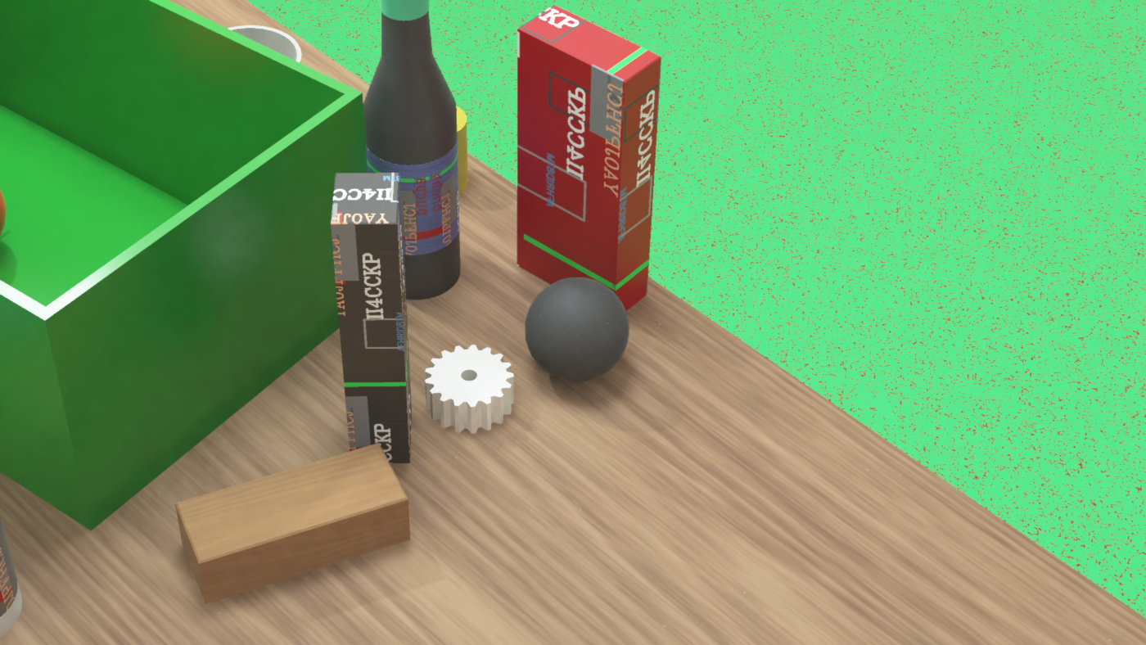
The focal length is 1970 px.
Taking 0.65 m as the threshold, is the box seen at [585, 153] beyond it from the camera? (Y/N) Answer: Y
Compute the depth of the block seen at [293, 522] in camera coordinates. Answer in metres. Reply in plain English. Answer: Close to 1.13 m.
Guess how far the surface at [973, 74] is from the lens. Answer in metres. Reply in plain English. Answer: Estimated at 2.88 m.
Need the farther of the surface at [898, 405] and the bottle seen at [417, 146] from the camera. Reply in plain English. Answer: The surface at [898, 405] is further away.
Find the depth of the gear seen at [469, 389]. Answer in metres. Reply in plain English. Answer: Looks like 1.23 m.
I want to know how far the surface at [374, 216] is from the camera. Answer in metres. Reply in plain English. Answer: Looks like 1.09 m.
